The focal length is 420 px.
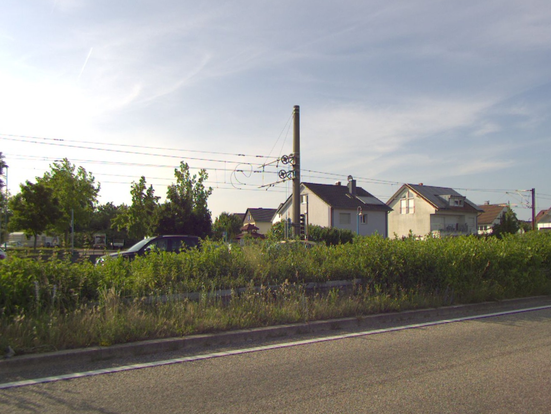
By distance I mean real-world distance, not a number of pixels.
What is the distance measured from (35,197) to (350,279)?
1463 inches

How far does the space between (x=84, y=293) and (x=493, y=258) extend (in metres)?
8.85

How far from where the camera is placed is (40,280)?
5.70 meters

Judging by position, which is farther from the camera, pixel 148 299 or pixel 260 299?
pixel 260 299

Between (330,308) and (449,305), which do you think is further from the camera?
(449,305)

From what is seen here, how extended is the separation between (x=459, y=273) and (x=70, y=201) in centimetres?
5036

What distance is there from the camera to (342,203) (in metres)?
54.2

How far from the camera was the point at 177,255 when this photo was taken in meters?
7.38

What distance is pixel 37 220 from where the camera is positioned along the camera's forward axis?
3670cm

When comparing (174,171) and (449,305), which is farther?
(174,171)

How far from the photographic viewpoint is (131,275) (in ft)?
20.9

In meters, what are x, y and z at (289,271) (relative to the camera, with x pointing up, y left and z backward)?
(-1.12, -0.26, -7.58)

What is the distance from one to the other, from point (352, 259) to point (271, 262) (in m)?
1.58

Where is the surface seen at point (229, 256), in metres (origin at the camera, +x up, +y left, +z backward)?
(-0.93, 0.91, -8.16)

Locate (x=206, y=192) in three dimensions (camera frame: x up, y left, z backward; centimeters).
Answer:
(186, 947, -5655)

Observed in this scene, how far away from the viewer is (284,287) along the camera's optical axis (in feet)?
22.9

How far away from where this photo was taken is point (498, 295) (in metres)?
9.25

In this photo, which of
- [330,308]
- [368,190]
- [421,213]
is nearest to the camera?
[330,308]

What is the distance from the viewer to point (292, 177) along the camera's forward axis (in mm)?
27232

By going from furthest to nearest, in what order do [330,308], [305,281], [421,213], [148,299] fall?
[421,213] → [305,281] → [330,308] → [148,299]

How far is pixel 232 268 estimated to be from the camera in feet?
24.5

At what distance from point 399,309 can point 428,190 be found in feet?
212

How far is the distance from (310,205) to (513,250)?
150 ft
